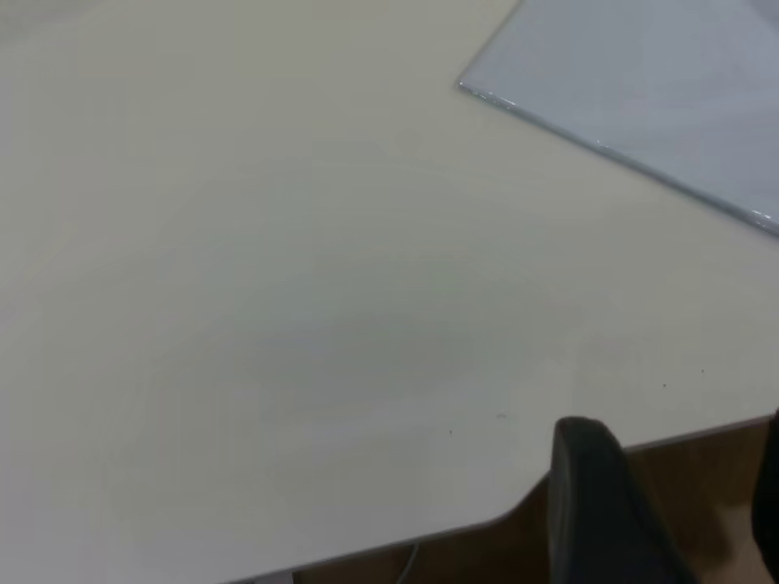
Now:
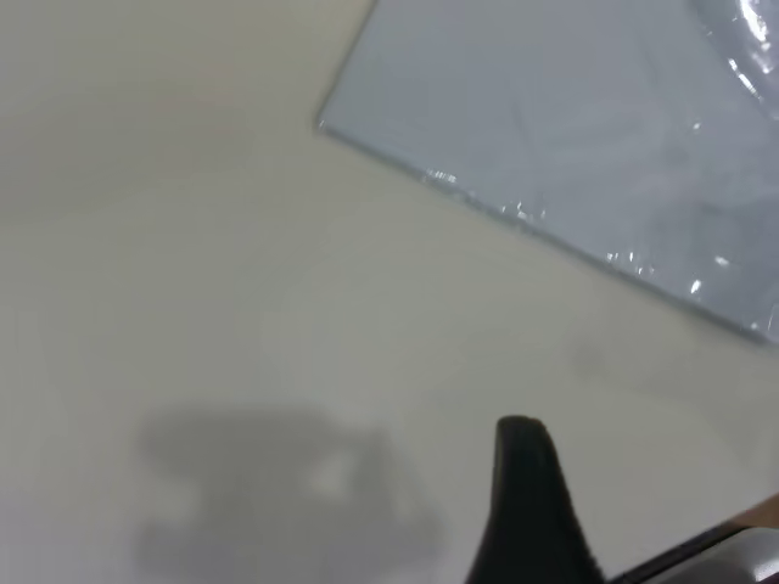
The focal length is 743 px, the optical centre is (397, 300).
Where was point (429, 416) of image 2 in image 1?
[523, 285]
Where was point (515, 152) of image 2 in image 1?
[618, 106]
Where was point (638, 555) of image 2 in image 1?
[707, 421]
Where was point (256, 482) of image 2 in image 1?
[377, 312]
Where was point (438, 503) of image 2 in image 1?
[523, 349]
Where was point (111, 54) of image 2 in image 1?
[326, 36]
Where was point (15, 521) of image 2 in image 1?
[202, 312]
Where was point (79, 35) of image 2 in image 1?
[308, 25]
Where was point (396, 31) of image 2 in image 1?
[530, 26]
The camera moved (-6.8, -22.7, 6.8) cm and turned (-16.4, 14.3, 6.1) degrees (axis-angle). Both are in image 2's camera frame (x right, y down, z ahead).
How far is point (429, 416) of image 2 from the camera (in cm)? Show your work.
In image 1: (523, 285)
Lens distortion: small
With the camera's turn undone = (523, 285) rotated by (16.4, -14.3, -6.1) degrees = (323, 62)
Parallax in y = 62 - 416 = -354 px
Pixels from centre = 62 - 300 = -238 px
Depth = (focal length * move down - pixels from centre * move ahead) / parallax = (743 * (-22.7) - (-238) * 6.8) / (-354) = (-16866.1 - (-1618.4)) / (-354) = -15247.7 / (-354) = 43.1 cm
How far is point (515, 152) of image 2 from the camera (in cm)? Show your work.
In image 1: (618, 106)
Lens distortion: small
With the camera's turn undone = (618, 106) rotated by (16.4, -14.3, -6.1) degrees = (406, -149)
Parallax in y = -149 - 152 = -301 px
Pixels from centre = -149 - 300 = -449 px
Depth = (focal length * move down - pixels from centre * move ahead) / parallax = (743 * (-22.7) - (-449) * 6.8) / (-301) = (-16866.1 - (-3053.2)) / (-301) = -13812.9 / (-301) = 45.9 cm
